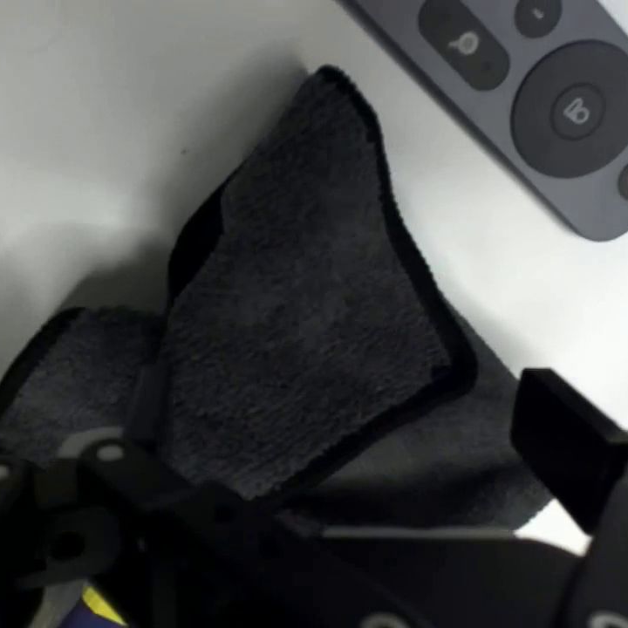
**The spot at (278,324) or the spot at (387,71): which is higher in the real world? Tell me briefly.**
It's the spot at (278,324).

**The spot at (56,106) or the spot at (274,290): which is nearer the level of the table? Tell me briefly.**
The spot at (56,106) is lower.

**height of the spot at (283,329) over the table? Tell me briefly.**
It's 42mm up.

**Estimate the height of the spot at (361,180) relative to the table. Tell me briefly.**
Its height is 31mm.

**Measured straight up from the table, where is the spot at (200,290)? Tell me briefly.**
It's 43mm up.

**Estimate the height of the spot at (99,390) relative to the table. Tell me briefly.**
Its height is 41mm.

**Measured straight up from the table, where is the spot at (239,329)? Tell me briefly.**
It's 45mm up.

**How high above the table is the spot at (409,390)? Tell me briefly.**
It's 41mm up.

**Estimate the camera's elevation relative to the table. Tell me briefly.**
It's 209mm up.

